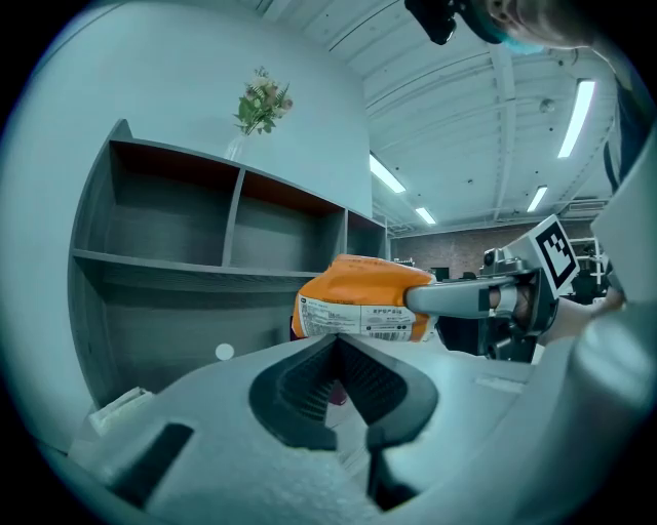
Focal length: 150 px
The pack seen at (x=358, y=298) vs point (x=379, y=382): is the first one farther from the camera?
Answer: yes
How much distance separates the camera from point (x=416, y=338)? Roughly is fine. Reply in plain English.
Answer: The distance between the lens and point (x=416, y=338) is 0.15 m.
Measure the straight-line distance from the pack seen at (x=358, y=298) to point (x=463, y=332). Roughly is fine. Reply in plain English.
Answer: The estimated distance from point (x=463, y=332) to the pack seen at (x=358, y=298) is 0.13 m.
Taking depth into account, what's the distance between point (x=431, y=167) and point (x=416, y=338)? Roughly is fine. Reply in plain English.
Answer: distance from point (x=431, y=167) to point (x=416, y=338) is roughly 3.07 m
How far into the scene is point (x=431, y=167), counting from the camera? Roughly is fine. Reply in plain English.
Answer: The camera sees point (x=431, y=167) at a depth of 2.13 m.
From this vantage point, how far off is point (x=463, y=332)? Roughly is fine. Reply in plain English.
Answer: Looking through the camera, point (x=463, y=332) is about 0.14 m away.
Work out how far point (x=441, y=333) is from point (x=379, y=382). Roughly is fine. Reply in plain English.
Answer: Between point (x=441, y=333) and point (x=379, y=382), the distance is 0.14 m.
